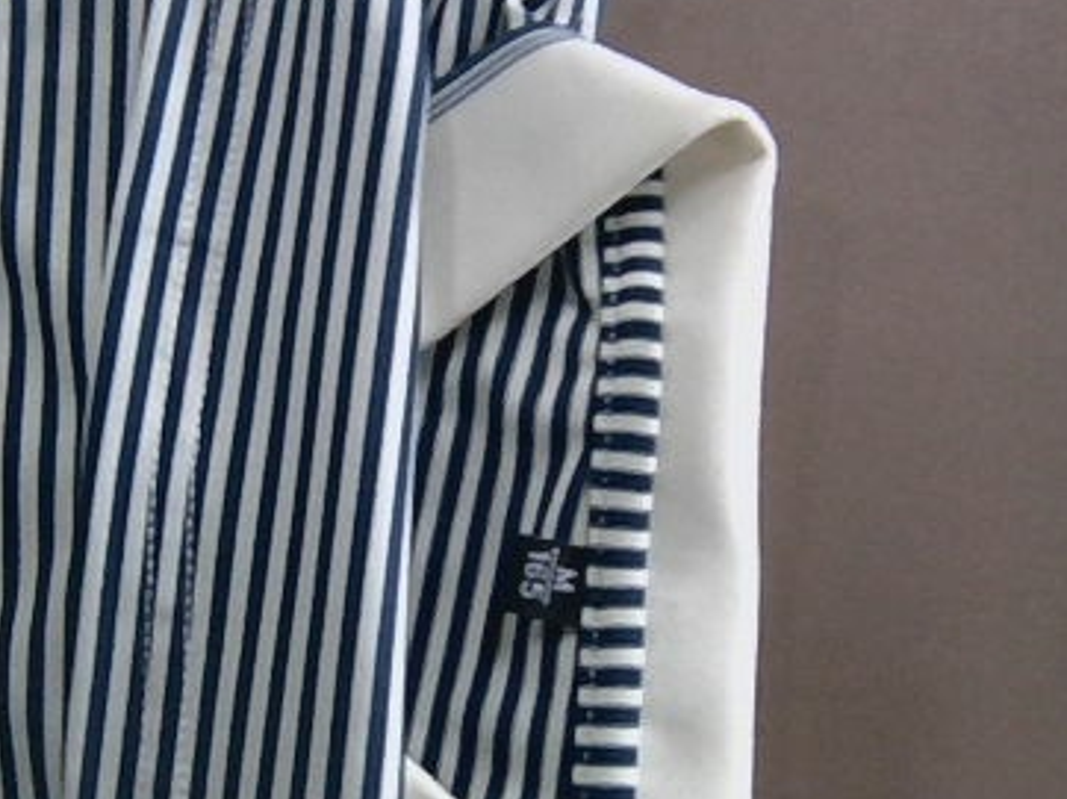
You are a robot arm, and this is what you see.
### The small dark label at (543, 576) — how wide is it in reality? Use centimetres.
1.4 centimetres

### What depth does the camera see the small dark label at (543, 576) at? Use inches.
9.2 inches

